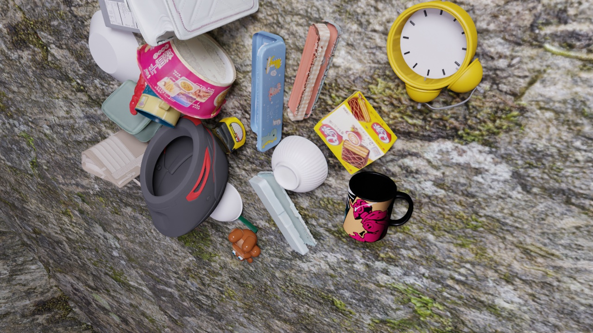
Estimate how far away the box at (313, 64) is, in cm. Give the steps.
Endpoints: (327, 21), (299, 120)
Actual span ≈ 17.4 cm
Span in pixels = √((327 − 299)² + (120 − 21)²) = 103 px
Focal length ≈ 430 px
Distance = focal length × actual span ÷ span in pixels = 430 × 17.4 ÷ 103 = 72.6 cm
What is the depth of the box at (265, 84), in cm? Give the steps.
Endpoints: (268, 32), (265, 151)
Actual span ≈ 21.6 cm
Span in pixels = √((268 − 265)² + (151 − 32)²) = 119 px
Distance = focal length × actual span ÷ span in pixels = 430 × 21.6 ÷ 119 = 78.1 cm
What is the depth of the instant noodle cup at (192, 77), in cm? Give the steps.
Endpoints: (141, 75), (236, 75)
Actual span ≈ 17.1 cm
Span in pixels = 236 − 141 = 95 px
Distance = focal length × actual span ÷ span in pixels = 430 × 17.1 ÷ 95 = 77.4 cm
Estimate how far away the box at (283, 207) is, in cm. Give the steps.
Endpoints: (258, 173), (308, 250)
Actual span ≈ 19.9 cm
Span in pixels = √((308 − 258)² + (250 − 173)²) = 92 px
Distance = focal length × actual span ÷ span in pixels = 430 × 19.9 ÷ 92 = 93.0 cm
